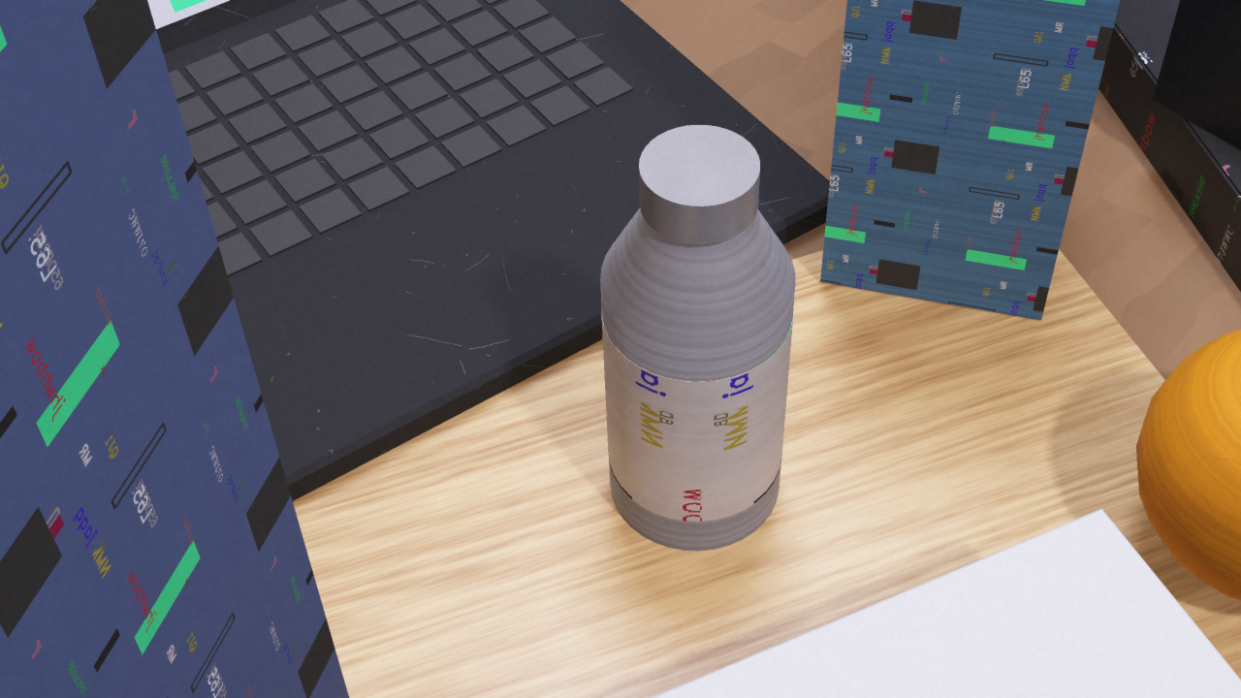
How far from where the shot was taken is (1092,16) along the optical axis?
1.487ft

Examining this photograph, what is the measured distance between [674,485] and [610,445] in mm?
26

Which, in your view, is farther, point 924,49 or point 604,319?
point 924,49

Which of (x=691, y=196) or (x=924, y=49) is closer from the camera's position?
(x=691, y=196)

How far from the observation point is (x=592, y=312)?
0.536m

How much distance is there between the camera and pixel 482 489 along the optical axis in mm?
503

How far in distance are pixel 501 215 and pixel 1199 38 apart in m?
0.240

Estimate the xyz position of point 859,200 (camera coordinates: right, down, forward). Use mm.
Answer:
(76, -47, 525)

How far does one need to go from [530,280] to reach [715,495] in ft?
0.384

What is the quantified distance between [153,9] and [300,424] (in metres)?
0.208

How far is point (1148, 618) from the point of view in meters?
0.394

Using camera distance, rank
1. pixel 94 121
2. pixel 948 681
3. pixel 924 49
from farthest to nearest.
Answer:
pixel 924 49
pixel 948 681
pixel 94 121

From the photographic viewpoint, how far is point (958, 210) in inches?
20.37

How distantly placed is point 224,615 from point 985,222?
0.935ft

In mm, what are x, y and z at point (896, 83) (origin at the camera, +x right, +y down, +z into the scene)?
(82, -79, 488)

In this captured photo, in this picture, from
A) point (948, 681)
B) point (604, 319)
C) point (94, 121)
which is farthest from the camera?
point (604, 319)

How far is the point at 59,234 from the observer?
246 millimetres

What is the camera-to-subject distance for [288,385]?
51.8 cm

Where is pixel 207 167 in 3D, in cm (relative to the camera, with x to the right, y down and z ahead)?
(-14.7, -6.5, 58.6)

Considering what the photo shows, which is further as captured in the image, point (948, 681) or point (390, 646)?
point (390, 646)

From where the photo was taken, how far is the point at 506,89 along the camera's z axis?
2.003 feet

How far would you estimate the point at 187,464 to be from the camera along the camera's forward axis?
303 millimetres

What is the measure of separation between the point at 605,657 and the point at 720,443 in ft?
0.230
